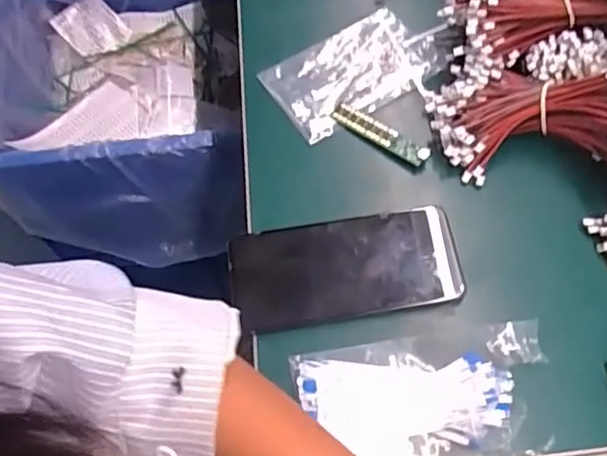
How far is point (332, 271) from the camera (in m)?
0.404
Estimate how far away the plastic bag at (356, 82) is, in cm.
49.3
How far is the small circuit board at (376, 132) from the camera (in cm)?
46.0
